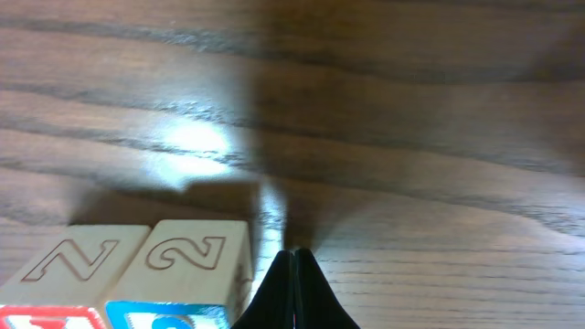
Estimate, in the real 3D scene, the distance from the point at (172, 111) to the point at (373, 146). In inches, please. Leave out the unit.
2
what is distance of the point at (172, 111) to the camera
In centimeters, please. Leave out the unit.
8
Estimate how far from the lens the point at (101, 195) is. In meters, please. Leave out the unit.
0.09
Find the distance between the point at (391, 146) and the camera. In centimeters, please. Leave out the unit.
8
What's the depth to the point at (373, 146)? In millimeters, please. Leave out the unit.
80
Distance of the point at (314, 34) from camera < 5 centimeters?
No
